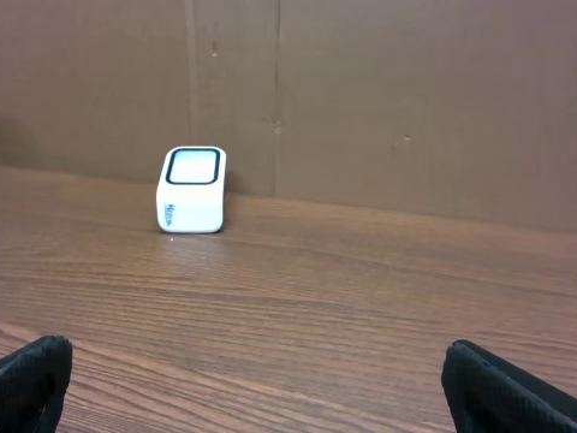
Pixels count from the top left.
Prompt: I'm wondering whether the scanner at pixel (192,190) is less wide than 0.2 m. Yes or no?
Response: Yes.

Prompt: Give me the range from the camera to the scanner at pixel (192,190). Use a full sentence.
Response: From the lens, the scanner at pixel (192,190) is about 0.519 m away.

